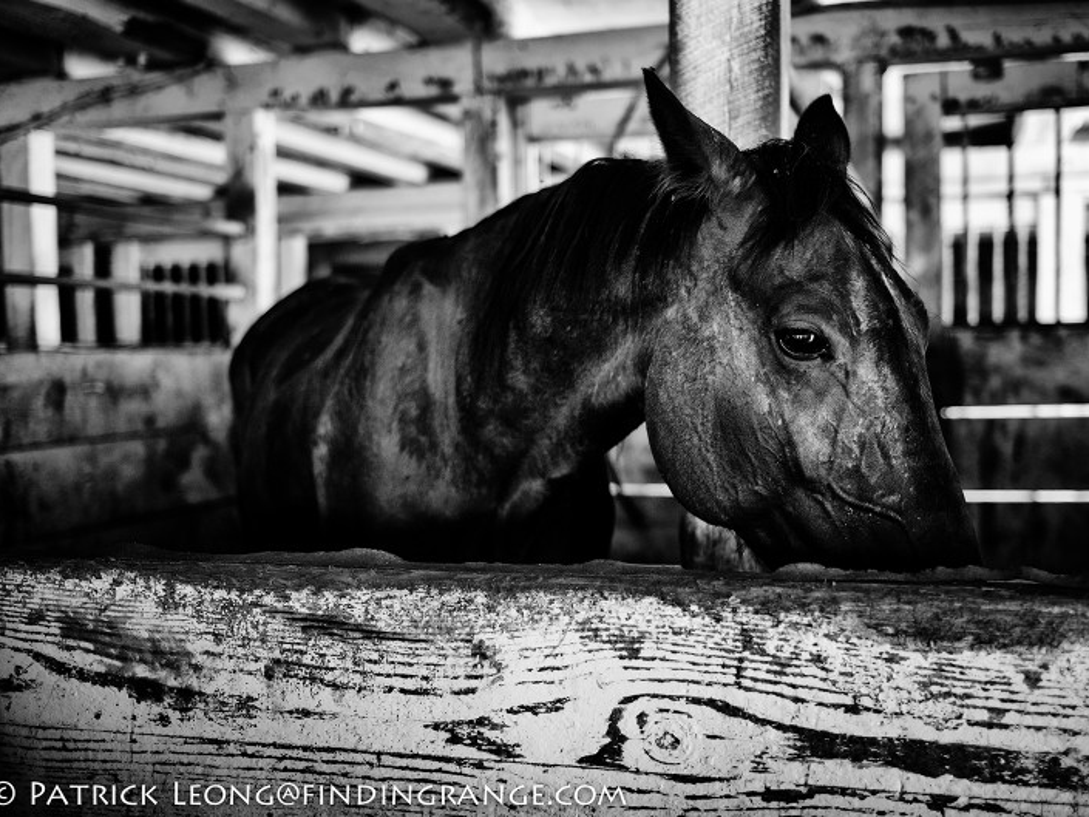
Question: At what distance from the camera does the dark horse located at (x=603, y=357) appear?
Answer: It's 6.1 ft away.

